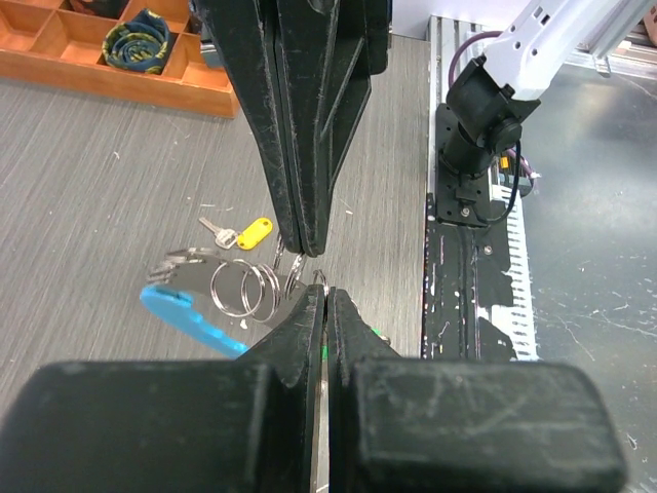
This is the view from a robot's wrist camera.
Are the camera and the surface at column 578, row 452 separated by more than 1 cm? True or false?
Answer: true
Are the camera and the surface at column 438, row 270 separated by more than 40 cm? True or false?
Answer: true
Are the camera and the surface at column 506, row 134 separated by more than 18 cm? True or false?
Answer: true
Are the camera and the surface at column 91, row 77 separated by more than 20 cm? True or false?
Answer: true
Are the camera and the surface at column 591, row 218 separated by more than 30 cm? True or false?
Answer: true
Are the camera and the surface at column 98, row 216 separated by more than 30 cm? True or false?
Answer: true
